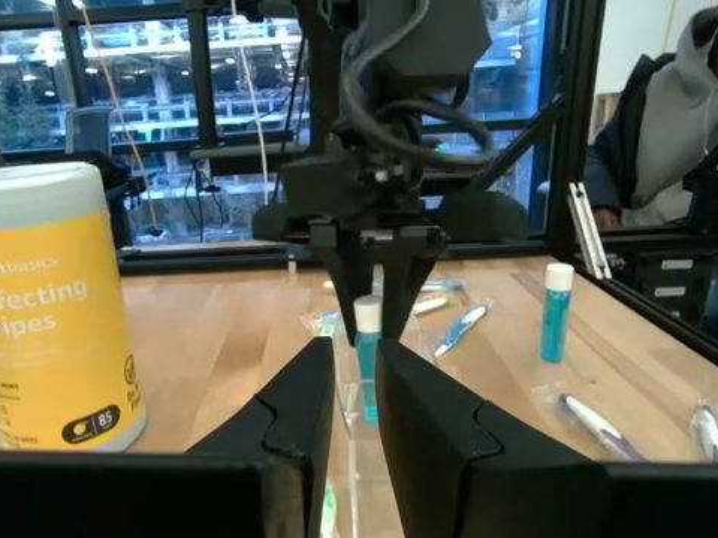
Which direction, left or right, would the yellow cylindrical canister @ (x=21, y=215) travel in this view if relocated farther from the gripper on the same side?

Left

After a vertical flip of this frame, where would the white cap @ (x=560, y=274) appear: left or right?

Right

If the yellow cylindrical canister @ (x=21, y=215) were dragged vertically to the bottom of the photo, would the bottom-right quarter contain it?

No

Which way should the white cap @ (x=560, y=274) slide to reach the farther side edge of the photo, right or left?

Left

